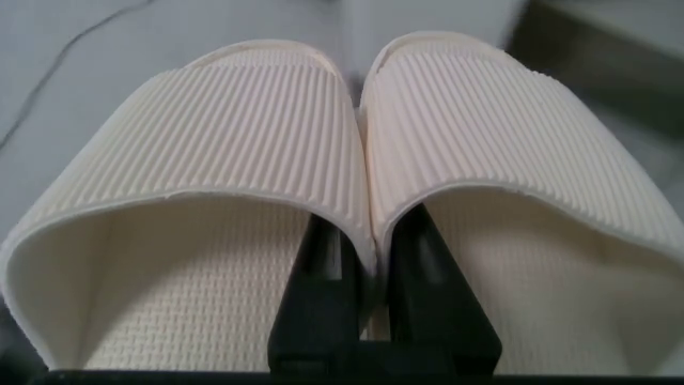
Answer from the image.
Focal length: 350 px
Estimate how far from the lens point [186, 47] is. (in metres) 0.949m.
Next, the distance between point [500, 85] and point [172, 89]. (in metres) 0.115m.
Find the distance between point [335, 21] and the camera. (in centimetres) 93.5cm.
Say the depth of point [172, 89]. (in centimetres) 12.0cm.
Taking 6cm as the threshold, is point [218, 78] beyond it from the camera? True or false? True.
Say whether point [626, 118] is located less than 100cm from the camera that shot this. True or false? True.
